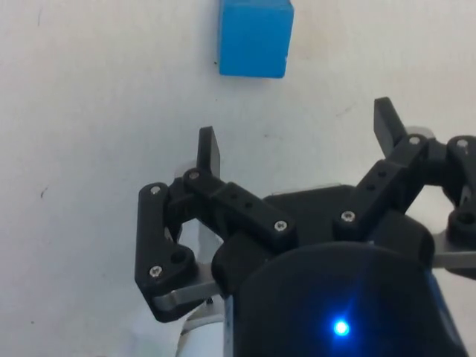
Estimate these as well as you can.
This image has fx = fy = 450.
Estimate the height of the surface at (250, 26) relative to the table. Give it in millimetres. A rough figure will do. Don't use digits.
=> fifty-two millimetres
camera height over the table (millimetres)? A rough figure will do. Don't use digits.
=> three hundred sixty-two millimetres
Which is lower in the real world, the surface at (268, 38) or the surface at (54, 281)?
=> the surface at (54, 281)
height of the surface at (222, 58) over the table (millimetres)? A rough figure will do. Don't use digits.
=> fifty-two millimetres
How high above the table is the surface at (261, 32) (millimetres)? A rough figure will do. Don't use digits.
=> fifty-two millimetres
